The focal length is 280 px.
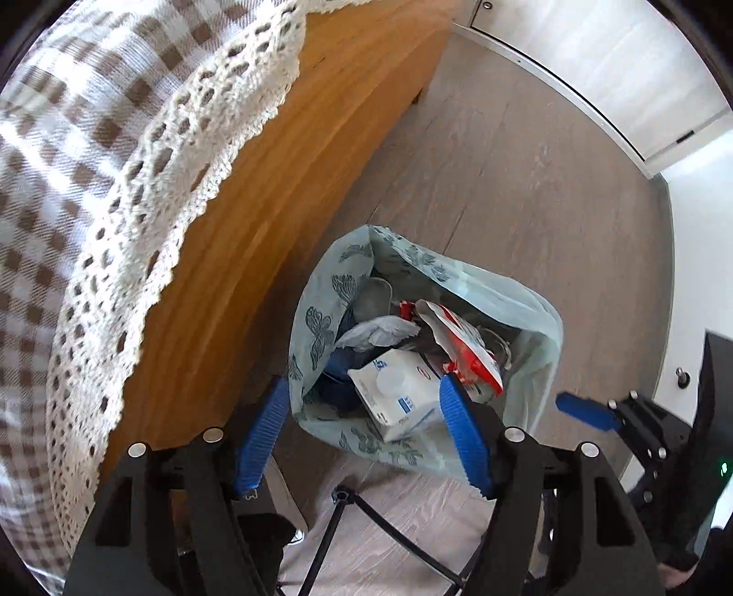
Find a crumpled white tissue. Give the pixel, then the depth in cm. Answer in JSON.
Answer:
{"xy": [376, 330], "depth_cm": 29.9}

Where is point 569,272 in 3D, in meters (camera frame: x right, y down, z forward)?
(0.442, -0.077, 0.480)

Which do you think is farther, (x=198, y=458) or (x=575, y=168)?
(x=575, y=168)

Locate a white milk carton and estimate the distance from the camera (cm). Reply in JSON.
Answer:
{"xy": [394, 394], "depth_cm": 24.6}

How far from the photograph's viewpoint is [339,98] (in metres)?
0.169

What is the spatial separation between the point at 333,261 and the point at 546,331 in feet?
0.733

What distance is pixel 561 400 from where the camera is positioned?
0.168m

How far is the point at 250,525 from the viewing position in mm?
312

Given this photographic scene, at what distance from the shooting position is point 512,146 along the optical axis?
49.9 cm

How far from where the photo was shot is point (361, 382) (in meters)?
0.256

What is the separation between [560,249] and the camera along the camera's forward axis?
1.585 ft

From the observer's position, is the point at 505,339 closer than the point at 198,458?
No

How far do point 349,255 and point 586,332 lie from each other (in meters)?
0.561

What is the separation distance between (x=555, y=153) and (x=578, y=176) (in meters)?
0.086

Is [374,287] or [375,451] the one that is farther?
[374,287]

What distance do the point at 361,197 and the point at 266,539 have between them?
1.922ft

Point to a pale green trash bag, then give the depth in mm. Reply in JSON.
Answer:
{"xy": [527, 317], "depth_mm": 247}

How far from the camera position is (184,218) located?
0.233 feet

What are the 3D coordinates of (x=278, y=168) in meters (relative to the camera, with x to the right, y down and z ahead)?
(-0.053, -0.088, 0.156)

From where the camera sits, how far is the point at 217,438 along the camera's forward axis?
0.232 feet
